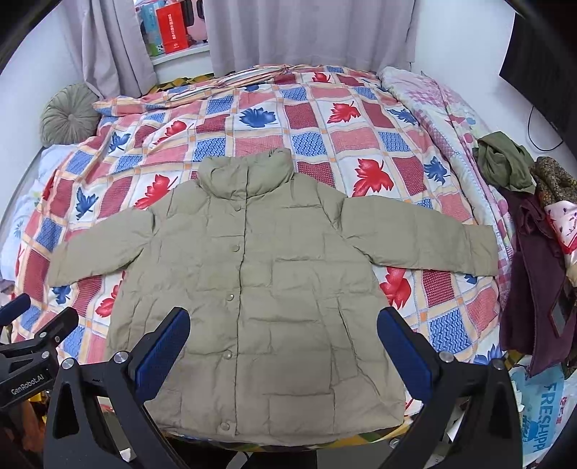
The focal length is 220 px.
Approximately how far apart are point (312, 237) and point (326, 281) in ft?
0.315

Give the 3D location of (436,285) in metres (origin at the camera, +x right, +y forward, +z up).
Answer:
(0.326, 0.387, -0.082)

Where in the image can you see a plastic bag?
[541, 407]

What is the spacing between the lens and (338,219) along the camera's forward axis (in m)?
0.463

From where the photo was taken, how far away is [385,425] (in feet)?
0.815

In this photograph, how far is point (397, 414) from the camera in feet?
0.849

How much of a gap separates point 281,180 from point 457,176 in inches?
22.62

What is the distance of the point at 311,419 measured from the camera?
10.46 inches

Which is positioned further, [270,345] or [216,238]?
[216,238]

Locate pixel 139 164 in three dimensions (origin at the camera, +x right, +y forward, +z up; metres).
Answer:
(-0.459, 0.573, 0.267)

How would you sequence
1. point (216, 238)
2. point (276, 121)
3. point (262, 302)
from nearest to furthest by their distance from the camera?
1. point (262, 302)
2. point (216, 238)
3. point (276, 121)

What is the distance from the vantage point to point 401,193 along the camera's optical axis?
501 mm

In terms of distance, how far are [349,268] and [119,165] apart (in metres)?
0.760

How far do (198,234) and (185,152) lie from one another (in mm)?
316

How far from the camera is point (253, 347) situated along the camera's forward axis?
0.339m

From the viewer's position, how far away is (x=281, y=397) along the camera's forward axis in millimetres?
287

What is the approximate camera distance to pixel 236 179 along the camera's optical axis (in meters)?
0.497

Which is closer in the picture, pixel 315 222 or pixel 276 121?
pixel 315 222
